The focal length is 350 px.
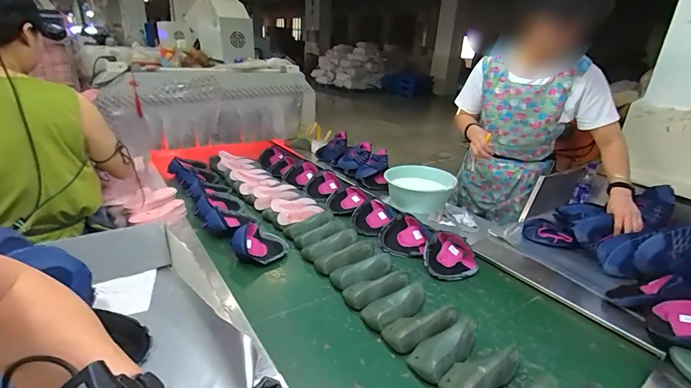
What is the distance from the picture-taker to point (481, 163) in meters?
1.531

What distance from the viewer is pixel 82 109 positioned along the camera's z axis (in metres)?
1.029

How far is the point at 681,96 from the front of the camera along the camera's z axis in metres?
1.262

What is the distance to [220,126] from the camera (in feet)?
7.210

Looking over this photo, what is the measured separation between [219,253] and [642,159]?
5.342 feet

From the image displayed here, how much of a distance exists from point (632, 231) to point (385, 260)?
0.783m

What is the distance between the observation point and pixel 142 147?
193.3 centimetres

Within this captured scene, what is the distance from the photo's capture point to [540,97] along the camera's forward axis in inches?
48.04

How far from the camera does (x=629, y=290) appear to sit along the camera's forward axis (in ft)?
3.444

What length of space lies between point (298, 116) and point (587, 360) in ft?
6.826

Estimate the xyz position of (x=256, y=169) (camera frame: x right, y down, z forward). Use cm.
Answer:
(-46.5, -12.7, 185.8)

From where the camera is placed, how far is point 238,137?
226.8cm

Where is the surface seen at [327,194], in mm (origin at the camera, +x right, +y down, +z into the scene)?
(-87, 4, 1672)

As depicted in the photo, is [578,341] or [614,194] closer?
[578,341]

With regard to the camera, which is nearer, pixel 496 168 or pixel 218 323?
pixel 218 323

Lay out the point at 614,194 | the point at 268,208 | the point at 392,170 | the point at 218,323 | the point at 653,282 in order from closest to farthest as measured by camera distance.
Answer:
the point at 218,323 < the point at 653,282 < the point at 614,194 < the point at 268,208 < the point at 392,170

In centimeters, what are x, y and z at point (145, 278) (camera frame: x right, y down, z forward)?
(-56.8, 23.9, 100.5)

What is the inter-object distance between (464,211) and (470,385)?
0.891 m

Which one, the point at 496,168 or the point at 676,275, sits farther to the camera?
the point at 496,168

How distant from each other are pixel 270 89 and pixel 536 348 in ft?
6.584

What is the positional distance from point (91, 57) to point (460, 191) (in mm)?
2101

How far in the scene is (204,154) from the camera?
84.00 inches

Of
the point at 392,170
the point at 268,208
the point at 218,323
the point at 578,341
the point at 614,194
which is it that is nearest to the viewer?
the point at 218,323
